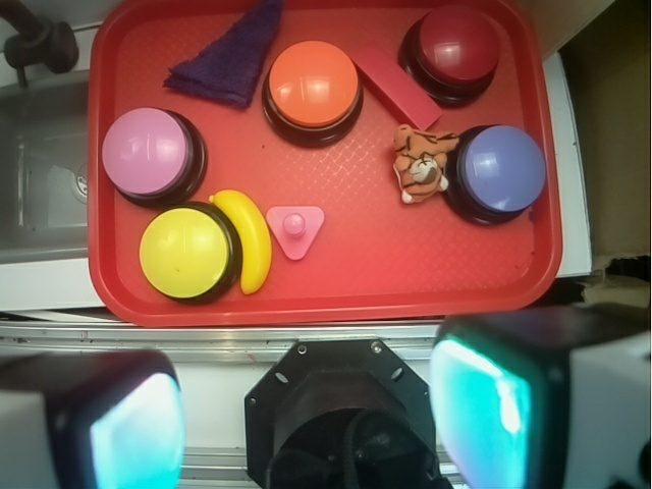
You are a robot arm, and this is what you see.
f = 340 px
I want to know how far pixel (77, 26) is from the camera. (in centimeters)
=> about 29.8cm
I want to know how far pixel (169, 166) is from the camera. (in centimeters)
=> about 26.1cm
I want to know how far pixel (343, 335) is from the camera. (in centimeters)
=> about 27.6cm
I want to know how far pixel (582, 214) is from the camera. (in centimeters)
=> about 30.4cm
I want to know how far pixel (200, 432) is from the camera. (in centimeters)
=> about 28.1cm
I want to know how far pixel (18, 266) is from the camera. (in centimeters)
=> about 28.6cm
